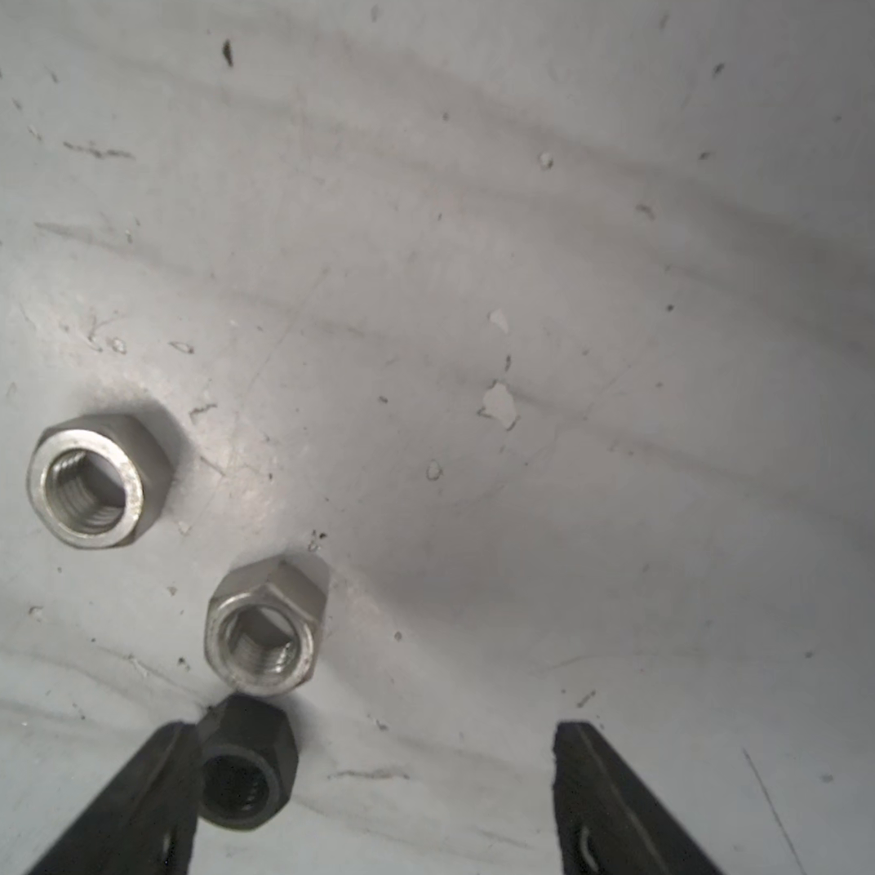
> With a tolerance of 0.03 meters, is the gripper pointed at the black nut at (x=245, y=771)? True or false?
false
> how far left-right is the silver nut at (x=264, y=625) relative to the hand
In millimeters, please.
25 millimeters to the left
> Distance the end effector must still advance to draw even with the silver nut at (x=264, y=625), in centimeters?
~2.7 centimeters
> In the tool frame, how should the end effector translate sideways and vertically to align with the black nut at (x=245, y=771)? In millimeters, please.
30 millimeters to the left; 29 millimeters down
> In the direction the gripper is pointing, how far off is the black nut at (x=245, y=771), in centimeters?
~1.6 centimeters
